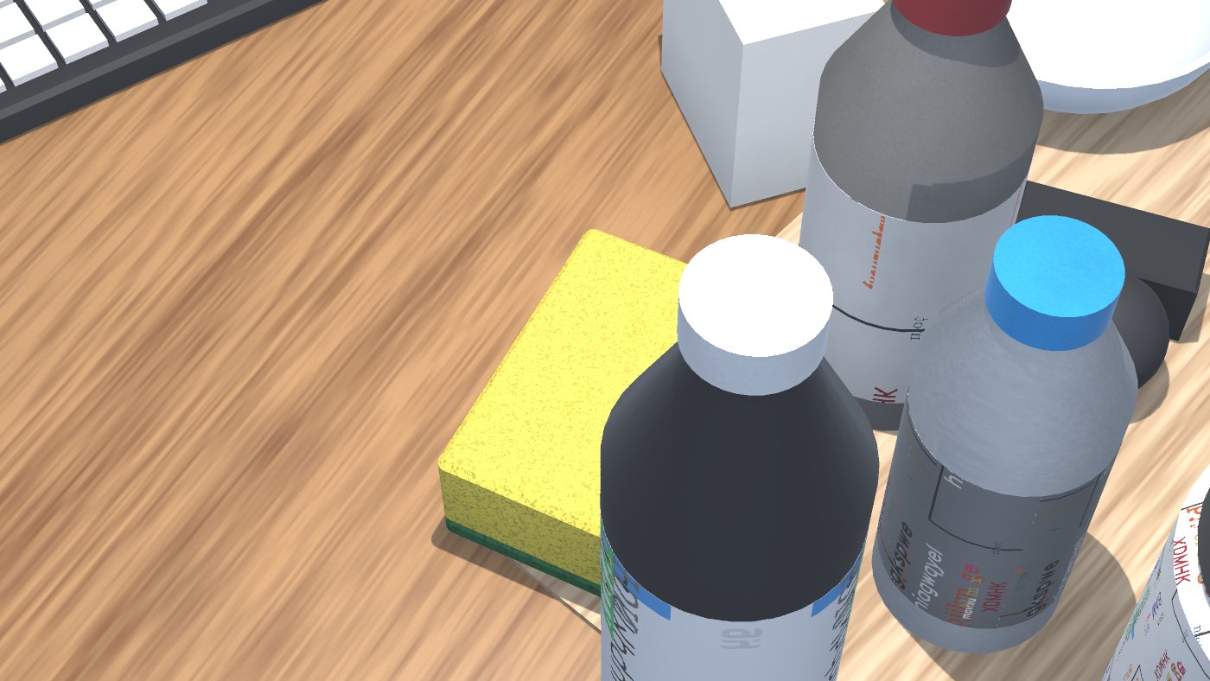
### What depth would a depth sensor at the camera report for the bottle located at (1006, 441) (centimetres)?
45.5 cm

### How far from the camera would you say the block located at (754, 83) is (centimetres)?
58.7 cm

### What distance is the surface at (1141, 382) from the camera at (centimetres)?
56.7 cm

